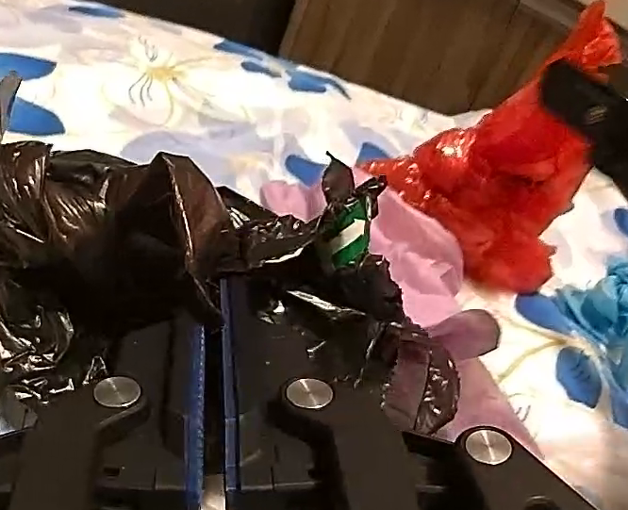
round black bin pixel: round black bin not visible
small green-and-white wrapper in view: yes
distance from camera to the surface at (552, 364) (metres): 0.23
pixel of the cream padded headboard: no cream padded headboard in view
